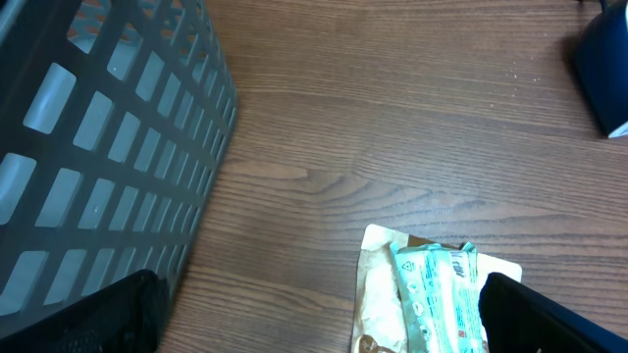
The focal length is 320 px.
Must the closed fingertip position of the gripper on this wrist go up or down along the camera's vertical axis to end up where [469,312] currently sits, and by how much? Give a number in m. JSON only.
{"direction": "down", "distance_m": 0.082}

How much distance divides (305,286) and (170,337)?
5.87 inches

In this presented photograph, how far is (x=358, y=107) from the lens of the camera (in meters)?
0.36

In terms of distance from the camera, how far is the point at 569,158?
331mm

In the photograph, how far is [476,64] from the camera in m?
0.36

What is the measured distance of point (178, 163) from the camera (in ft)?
0.83

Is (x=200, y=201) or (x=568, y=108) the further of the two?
(x=568, y=108)

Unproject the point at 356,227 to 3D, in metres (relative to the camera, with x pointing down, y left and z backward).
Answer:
(0.053, -0.043, -0.333)

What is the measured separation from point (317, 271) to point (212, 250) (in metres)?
0.11

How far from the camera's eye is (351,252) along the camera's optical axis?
0.33 metres

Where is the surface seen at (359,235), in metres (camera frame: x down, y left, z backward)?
(0.061, -0.046, -0.331)

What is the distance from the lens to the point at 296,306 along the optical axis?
321 millimetres

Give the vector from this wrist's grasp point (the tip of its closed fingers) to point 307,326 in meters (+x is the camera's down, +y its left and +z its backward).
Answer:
(0.114, 0.007, -0.221)

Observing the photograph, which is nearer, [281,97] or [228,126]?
[228,126]

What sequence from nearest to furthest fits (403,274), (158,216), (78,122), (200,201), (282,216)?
(78,122), (158,216), (403,274), (200,201), (282,216)

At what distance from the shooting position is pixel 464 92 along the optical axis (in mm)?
356

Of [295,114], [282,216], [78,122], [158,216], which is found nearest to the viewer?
[78,122]

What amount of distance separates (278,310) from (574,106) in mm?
384

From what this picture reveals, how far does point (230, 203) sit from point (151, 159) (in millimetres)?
142

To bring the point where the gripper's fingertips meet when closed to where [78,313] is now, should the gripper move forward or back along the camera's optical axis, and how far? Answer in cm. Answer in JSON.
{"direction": "back", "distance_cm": 2.9}

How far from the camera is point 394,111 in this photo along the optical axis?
358 mm

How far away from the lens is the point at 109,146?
17.3 cm

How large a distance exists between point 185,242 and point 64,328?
0.27 m

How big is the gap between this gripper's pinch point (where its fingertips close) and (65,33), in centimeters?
14.3

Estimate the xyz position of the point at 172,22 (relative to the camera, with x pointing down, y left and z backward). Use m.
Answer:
(-0.098, 0.091, -0.199)

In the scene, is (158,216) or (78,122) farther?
(158,216)

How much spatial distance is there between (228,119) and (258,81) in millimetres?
75
